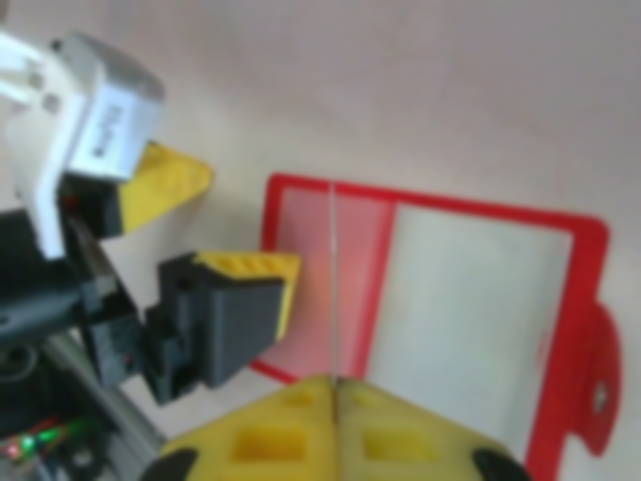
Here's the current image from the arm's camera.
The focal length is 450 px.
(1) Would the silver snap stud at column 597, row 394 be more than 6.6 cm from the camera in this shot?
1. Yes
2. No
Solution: 1.
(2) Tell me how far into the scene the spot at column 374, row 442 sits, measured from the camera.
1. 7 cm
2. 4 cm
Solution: 1.
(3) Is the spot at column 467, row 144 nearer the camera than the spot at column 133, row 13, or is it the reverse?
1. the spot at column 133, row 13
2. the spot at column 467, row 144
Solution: 2.
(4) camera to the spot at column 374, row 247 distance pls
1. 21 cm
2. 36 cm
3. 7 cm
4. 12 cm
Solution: 1.
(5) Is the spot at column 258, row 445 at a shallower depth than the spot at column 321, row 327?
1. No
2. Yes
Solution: 2.
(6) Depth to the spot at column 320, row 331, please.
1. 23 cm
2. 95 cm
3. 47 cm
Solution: 1.
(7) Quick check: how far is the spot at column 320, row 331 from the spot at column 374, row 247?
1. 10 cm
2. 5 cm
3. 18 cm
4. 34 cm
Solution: 2.
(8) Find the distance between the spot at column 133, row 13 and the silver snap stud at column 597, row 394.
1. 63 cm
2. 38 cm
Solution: 2.
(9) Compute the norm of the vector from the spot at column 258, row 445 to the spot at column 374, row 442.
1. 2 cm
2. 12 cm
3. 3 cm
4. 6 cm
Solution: 1.
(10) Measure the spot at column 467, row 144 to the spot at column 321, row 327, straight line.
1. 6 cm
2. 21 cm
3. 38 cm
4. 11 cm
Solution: 4.
